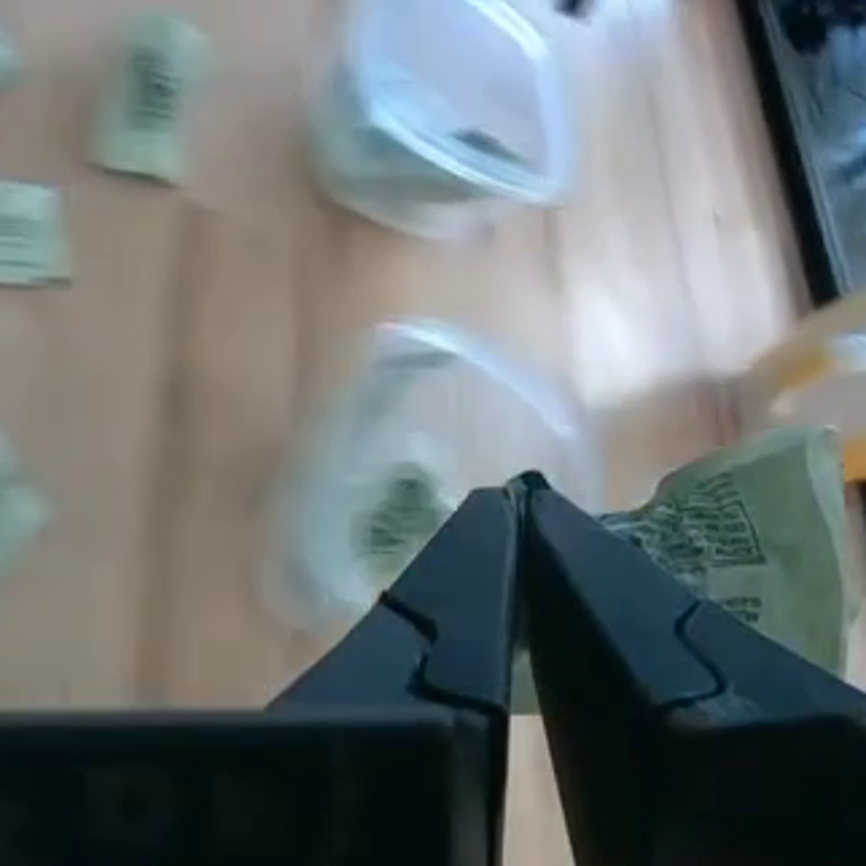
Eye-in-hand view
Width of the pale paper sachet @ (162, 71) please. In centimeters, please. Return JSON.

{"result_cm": 2.5}

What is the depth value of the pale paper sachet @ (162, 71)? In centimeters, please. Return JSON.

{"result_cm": 26.4}

